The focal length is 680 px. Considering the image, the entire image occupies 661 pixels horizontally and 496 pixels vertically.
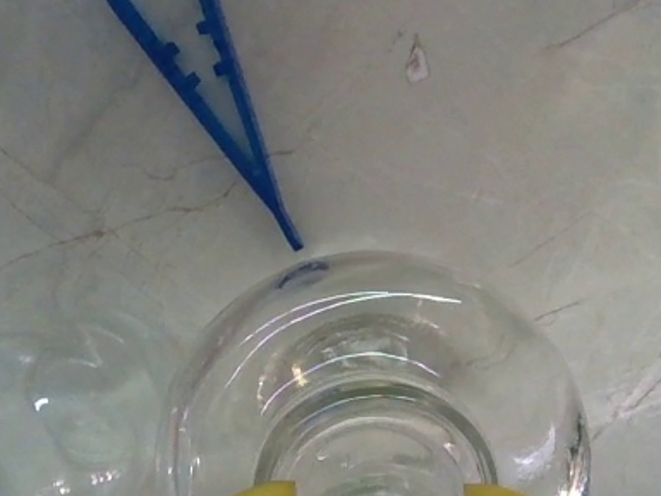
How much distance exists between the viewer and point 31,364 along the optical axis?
17.2cm

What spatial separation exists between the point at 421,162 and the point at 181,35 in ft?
0.214

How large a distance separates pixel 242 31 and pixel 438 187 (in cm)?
6.1

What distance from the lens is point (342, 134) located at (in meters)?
0.166

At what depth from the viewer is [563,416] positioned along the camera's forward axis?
163 mm

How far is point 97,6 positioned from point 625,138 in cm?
13.3

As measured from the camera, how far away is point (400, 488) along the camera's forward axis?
0.305 feet

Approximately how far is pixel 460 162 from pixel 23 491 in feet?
0.454

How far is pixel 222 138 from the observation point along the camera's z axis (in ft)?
0.540

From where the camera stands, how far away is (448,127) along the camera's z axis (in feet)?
0.541

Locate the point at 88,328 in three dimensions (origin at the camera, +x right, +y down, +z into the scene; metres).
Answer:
(-0.060, 0.020, 0.171)

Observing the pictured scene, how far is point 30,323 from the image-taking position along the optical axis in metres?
0.172

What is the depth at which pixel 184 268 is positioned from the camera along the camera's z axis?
0.556 feet

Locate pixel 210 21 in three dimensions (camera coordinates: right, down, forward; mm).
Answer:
(-28, -54, 164)

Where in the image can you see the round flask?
[378, 328]
